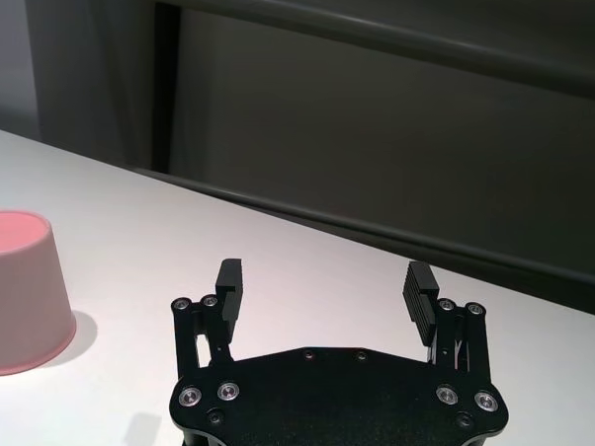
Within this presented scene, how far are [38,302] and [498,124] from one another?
86.8 cm

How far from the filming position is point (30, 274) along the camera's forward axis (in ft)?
0.721

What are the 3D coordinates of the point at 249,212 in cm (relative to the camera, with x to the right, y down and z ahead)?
(-5.9, -1.3, 48.4)

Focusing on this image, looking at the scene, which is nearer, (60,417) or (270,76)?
(60,417)

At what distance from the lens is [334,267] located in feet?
1.352

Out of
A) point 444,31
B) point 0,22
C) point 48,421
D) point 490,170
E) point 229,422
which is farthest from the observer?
point 490,170

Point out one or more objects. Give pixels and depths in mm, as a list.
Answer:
- cup (20, 289): 219 mm

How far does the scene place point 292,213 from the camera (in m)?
0.815

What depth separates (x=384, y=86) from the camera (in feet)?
2.690

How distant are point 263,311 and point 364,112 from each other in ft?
2.082

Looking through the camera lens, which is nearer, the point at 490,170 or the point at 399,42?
the point at 399,42

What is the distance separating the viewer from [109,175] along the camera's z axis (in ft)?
1.629

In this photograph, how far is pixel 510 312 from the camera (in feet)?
1.317

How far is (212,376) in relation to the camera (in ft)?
0.360

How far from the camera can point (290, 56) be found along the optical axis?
32.44 inches

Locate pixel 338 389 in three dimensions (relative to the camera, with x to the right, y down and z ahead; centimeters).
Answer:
(1.1, 4.6, 10.7)

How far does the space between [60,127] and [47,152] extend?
0.493ft

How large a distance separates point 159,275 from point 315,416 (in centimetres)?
27.5
